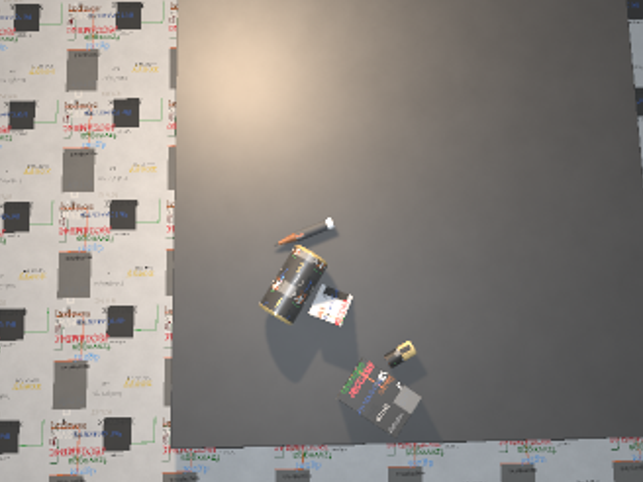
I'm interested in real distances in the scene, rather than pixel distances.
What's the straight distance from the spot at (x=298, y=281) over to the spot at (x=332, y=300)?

Around 8 cm.

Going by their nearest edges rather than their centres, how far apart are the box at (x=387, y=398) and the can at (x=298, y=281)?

Around 13 cm.

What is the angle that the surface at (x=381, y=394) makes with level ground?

Around 0 degrees.

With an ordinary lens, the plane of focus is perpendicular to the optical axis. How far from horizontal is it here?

Around 9 degrees.

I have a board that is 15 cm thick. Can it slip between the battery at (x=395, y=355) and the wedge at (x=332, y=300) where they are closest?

No.

